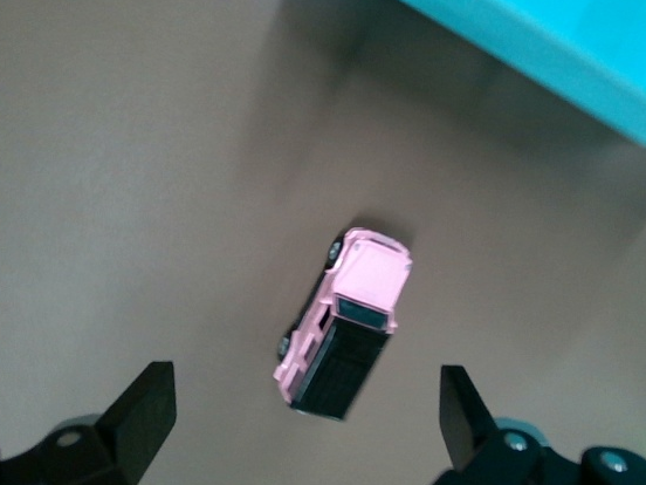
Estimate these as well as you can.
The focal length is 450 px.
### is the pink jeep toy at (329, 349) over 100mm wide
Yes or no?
No

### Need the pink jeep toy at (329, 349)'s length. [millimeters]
The maximum extent of the pink jeep toy at (329, 349) is roughly 130mm.

